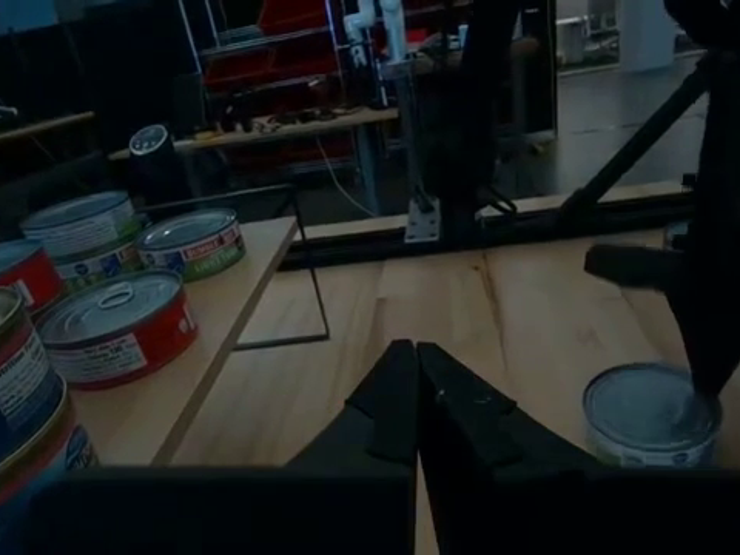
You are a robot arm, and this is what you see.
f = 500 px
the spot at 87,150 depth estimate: 371.9 cm
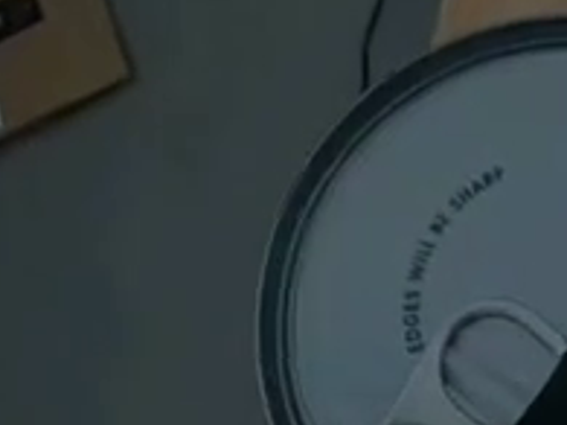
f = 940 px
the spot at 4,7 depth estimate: 161.8 cm
